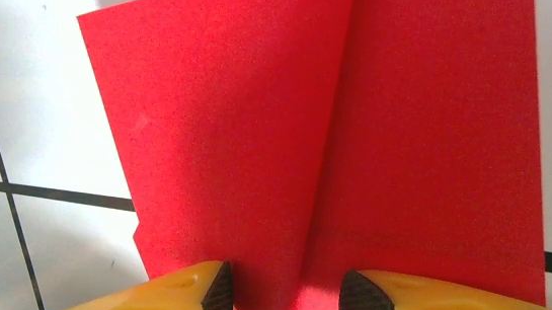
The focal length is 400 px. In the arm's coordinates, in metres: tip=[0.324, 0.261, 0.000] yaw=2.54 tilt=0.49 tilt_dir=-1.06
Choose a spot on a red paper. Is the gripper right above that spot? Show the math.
Red paper: pixel (216, 72)
Where the gripper would land: (298, 279)
Gap right in the image ≈ -0.013 m
Gap up in the image ≈ 0.048 m
Image right, in the arm's axes = (cos(yaw), sin(yaw)) = (cos(2.54), sin(2.54)) = (-0.824, 0.566)
Image up, in the arm's axes = (-sin(yaw), cos(yaw)) = (-0.566, -0.824)
Move = gap right × image right + gap up × image up = -0.013 × (-0.824, 0.566) + 0.048 × (-0.566, -0.824) = (-0.016, -0.047) m
New position = tip + move = (0.324, 0.261) + (-0.016, -0.047) = (0.308, 0.214) m
Distance to move = √((-0.016)² + (-0.047)²) = 0.050 m
Lined up (within 0.02 m)? 0.050 ≥ 0.02, so no
